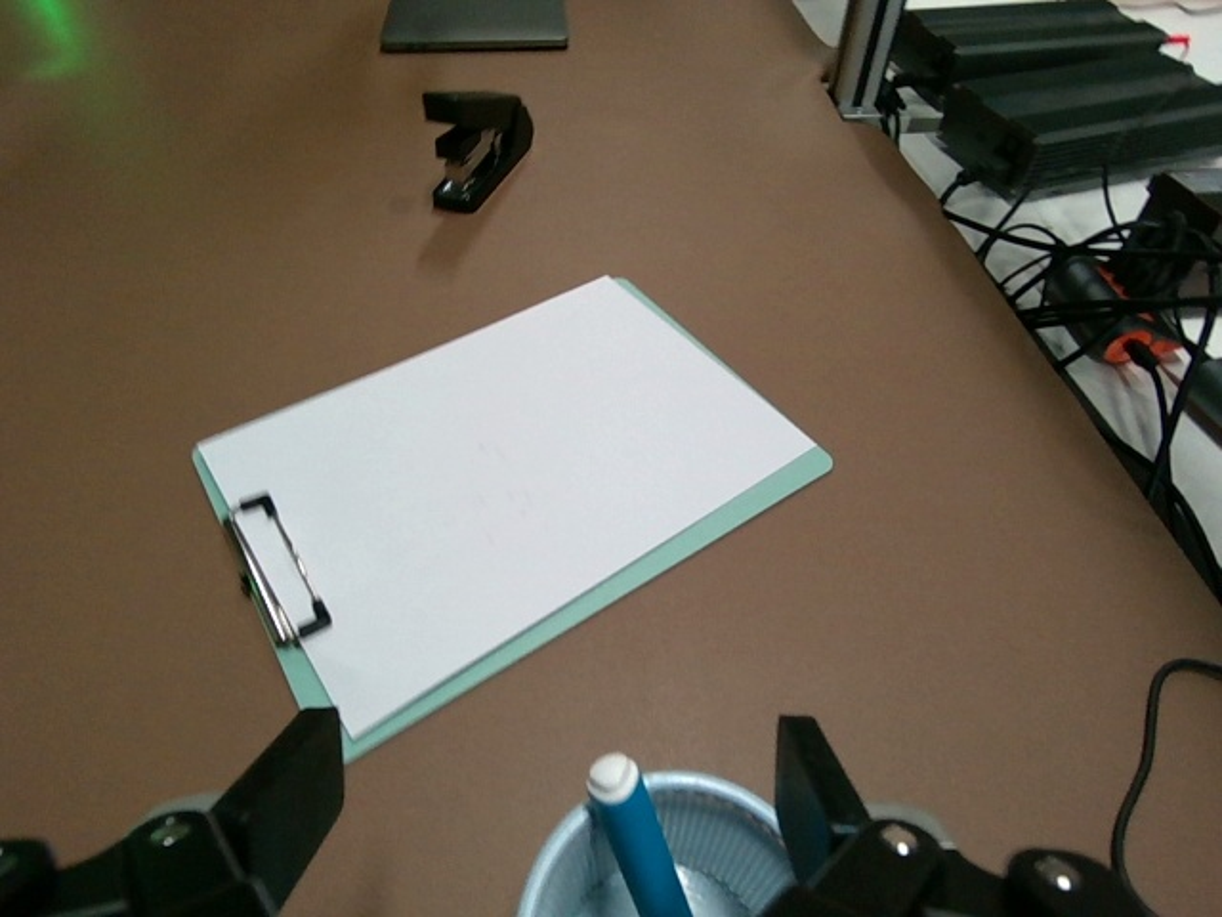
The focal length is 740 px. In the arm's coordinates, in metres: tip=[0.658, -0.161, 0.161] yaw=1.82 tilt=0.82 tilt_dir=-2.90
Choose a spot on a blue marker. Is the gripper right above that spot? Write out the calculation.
Blue marker: at (621, 801)
Spot straight below the gripper: (578, 813)
Offset right in the image ~ 0.013 m
Offset up in the image ~ -0.001 m
Image right, in the arm's axes = (cos(yaw), sin(yaw)) = (cos(1.82), sin(1.82)) = (-0.247, 0.969)
Image up, in the arm's axes = (-sin(yaw), cos(yaw)) = (-0.969, -0.247)
Move = offset right * image right + offset up * image up = 0.013 * (-0.247, 0.969) + (-0.001) * (-0.969, -0.247) = (-0.002, 0.013) m
Target = tip + move = (0.658, -0.161) + (-0.002, 0.013) = (0.656, -0.148) m
Distance to move = sqrt((-0.002)**2 + 0.013**2) = 0.013 m
Lined up (within 0.02 m)? 0.013 < 0.02, so yes
